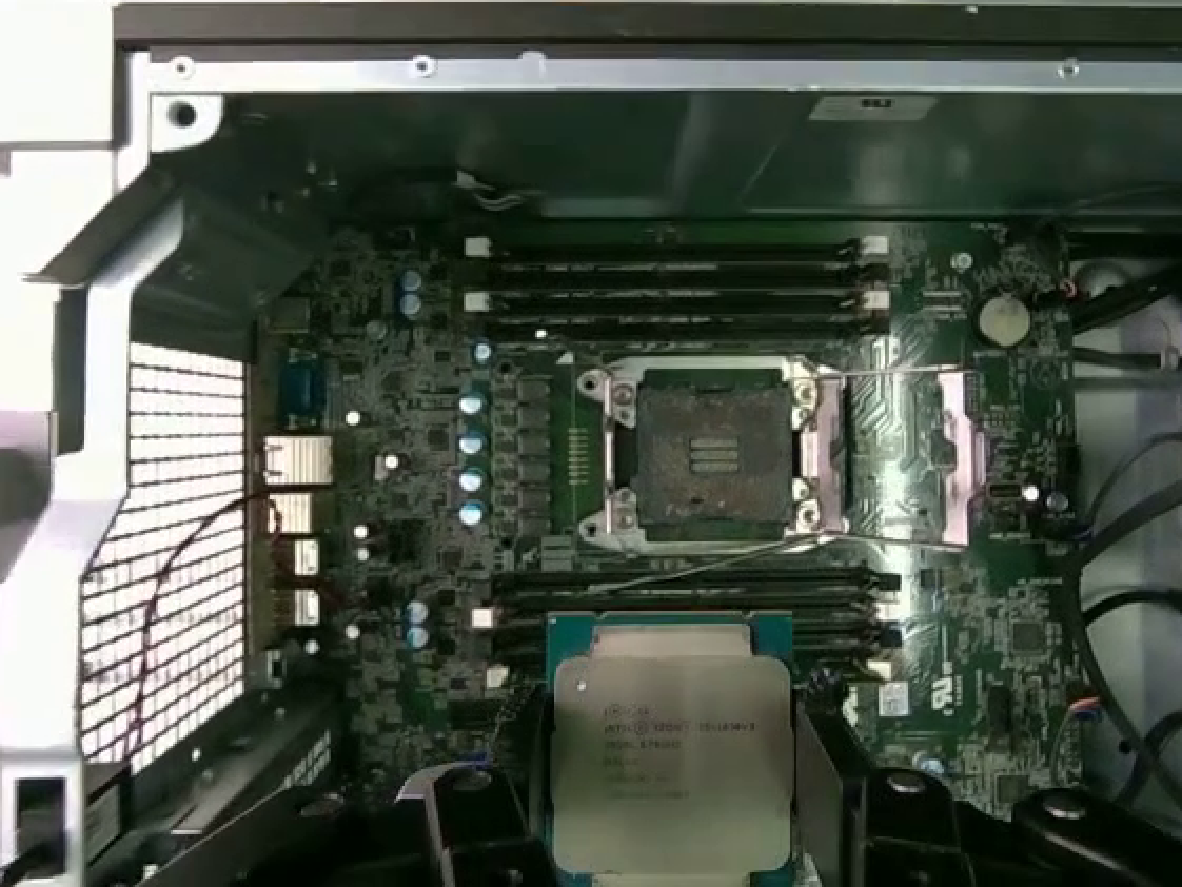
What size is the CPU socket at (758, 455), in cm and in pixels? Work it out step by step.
True size ≈ 9.2 cm
Edges: (605, 455), (845, 455)
Apparent size = 845 - 605 = 240 px
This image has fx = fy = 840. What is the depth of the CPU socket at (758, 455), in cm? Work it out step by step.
Distance from the camera = focal length · true size / apparent size = 840 · 9.2 / 240 = 32.2 cm
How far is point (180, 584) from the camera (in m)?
0.23
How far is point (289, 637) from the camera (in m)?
0.30
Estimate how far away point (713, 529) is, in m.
0.32
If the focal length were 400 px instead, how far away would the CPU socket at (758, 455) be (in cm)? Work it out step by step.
Distance from the camera = focal length · true size / apparent size = 400 · 9.2 / 240 = 15.3 cm
